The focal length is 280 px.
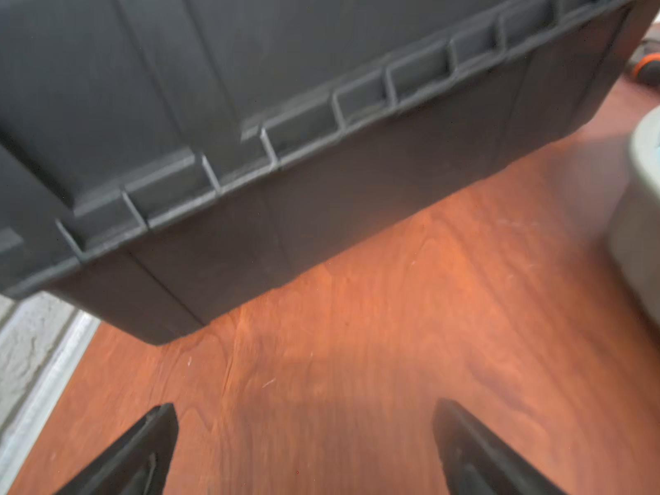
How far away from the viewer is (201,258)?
14.3 centimetres

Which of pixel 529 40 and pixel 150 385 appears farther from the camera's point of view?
pixel 150 385

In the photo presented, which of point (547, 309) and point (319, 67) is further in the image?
point (547, 309)

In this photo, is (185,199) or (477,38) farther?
(477,38)

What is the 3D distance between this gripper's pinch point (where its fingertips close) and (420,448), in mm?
73

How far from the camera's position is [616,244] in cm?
16.0

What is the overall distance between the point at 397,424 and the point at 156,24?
17.9 cm

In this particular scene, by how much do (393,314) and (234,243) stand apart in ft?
0.341

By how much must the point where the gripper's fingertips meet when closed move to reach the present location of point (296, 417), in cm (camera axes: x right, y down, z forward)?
(-1.1, 3.4, 5.4)

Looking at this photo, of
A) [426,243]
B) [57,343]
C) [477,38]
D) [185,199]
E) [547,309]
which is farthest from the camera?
[57,343]

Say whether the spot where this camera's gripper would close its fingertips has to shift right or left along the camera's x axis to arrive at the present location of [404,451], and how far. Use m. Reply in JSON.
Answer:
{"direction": "right", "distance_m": 0.043}

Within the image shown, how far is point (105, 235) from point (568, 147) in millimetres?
317

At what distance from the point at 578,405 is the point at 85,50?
0.232m

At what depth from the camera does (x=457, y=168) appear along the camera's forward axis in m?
0.205

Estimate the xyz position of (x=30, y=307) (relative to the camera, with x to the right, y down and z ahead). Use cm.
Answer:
(-27.6, 5.2, 23.1)

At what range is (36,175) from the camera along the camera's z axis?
0.286ft

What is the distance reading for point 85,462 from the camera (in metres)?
0.148

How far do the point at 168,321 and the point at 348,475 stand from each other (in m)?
0.130

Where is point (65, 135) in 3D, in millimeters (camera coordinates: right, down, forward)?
(-89, -35, 87)

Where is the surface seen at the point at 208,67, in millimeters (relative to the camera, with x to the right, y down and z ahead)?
(-43, -59, 95)

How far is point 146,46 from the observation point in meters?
0.082

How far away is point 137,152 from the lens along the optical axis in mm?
98

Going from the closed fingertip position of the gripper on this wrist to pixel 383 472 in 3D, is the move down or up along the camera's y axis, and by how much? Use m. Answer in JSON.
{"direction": "down", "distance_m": 0.045}

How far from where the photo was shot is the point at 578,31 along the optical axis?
0.528 ft

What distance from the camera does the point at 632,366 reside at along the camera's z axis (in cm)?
14.3

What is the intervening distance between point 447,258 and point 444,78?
0.103 m

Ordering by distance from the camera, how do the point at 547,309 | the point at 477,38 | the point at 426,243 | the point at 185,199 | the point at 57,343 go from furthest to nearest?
1. the point at 57,343
2. the point at 426,243
3. the point at 547,309
4. the point at 477,38
5. the point at 185,199
